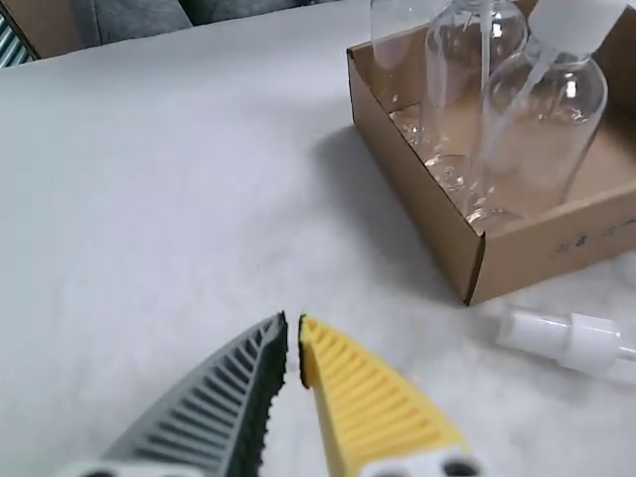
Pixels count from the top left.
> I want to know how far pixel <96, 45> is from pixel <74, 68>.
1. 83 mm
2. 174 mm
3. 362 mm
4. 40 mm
4
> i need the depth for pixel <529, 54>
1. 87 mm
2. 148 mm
2
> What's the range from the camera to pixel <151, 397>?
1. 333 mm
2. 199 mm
2
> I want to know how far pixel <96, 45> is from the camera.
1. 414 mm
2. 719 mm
1
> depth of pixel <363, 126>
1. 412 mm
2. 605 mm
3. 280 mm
3
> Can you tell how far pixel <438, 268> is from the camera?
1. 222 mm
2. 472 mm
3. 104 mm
1
